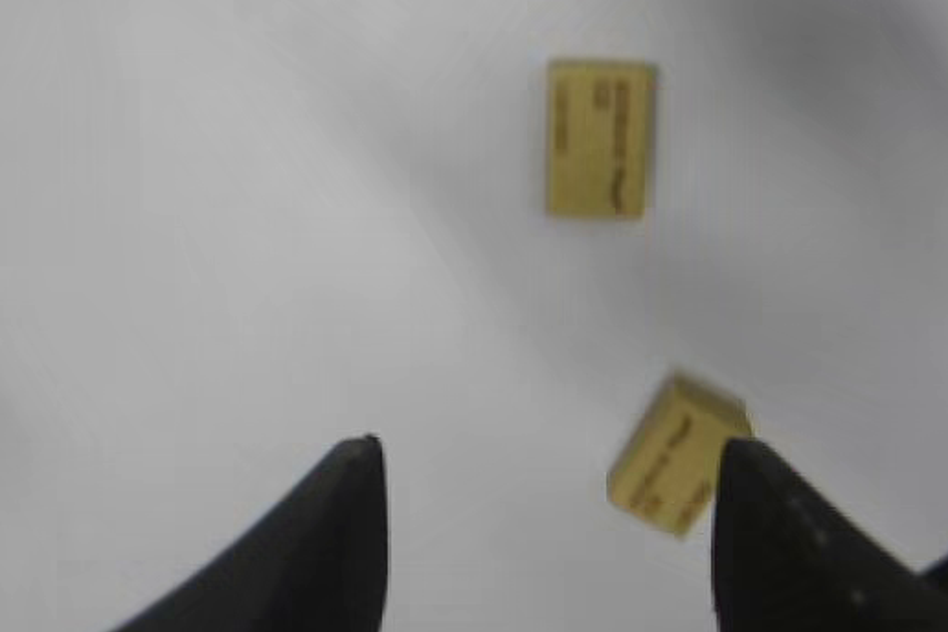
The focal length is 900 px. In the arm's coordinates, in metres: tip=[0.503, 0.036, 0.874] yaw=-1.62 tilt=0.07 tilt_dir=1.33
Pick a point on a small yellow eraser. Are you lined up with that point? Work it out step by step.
Small yellow eraser: at (598, 98)
Where the gripper would land: (569, 267)
Gap right in the image ≈ 0.006 m
Gap up in the image ≈ 0.041 m
Image right, in the arm's axes = (cos(yaw), sin(yaw)) = (cos(-1.62), sin(-1.62)) = (-0.049, -0.999)
Image up, in the arm's axes = (-sin(yaw), cos(yaw)) = (0.999, -0.049)
Move = gap right * image right + gap up * image up = 0.006 * (-0.049, -0.999) + 0.041 * (0.999, -0.049) = (0.041, -0.008) m
Target = tip + move = (0.503, 0.036) + (0.041, -0.008) = (0.544, 0.028) m
Length of the move = sqrt(0.041^2 + (-0.008)^2) = 0.042 m
Lined up (within 0.02 m)? 0.042 >= 0.02, so no
